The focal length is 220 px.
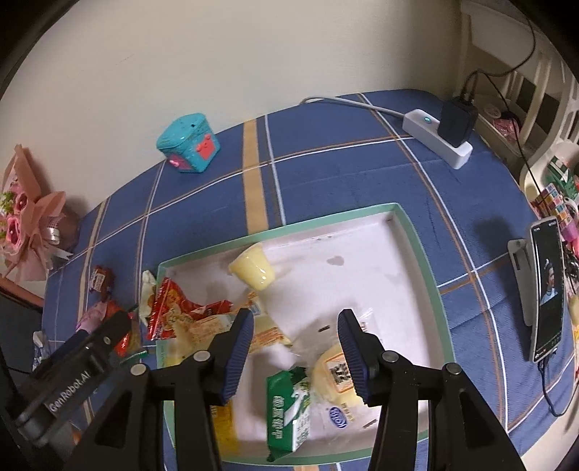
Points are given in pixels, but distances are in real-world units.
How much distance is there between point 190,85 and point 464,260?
0.51 meters

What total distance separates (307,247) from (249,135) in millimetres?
257

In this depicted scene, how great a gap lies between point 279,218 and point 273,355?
159mm

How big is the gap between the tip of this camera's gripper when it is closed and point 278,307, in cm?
10.0

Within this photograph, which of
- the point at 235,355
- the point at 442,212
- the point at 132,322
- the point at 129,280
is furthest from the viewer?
the point at 129,280

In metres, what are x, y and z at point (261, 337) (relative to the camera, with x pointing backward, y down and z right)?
(-0.187, 0.073, -0.028)

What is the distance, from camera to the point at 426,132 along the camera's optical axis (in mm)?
255

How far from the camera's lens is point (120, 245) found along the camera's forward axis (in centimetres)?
32.9

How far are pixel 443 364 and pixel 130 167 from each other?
0.66 m

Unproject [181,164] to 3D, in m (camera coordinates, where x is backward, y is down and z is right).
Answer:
(-0.333, -0.159, -0.197)

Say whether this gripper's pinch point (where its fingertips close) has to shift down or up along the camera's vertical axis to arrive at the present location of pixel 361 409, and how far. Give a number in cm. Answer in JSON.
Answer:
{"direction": "down", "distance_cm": 7.7}

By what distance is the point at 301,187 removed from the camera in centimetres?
28.0

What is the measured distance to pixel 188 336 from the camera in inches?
6.73

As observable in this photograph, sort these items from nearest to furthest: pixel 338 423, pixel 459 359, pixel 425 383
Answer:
pixel 425 383 → pixel 338 423 → pixel 459 359

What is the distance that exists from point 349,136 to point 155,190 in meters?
0.37

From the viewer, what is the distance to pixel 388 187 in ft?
0.84

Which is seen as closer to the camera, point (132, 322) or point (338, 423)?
point (338, 423)

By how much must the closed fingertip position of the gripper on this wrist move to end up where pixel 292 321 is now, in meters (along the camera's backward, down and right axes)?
(-0.088, 0.031, -0.002)

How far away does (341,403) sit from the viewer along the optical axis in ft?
0.44

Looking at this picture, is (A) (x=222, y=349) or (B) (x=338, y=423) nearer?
(A) (x=222, y=349)

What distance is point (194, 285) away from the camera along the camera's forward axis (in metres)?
0.26

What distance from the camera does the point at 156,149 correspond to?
0.38 metres

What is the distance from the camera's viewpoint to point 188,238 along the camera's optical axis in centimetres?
29.1

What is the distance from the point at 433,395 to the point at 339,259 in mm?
180

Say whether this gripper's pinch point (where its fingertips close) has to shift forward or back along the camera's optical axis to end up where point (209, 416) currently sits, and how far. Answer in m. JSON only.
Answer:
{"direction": "back", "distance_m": 0.079}

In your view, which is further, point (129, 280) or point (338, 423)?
point (129, 280)

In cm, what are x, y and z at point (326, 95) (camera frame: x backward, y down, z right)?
(-36.2, -32.3, 6.7)
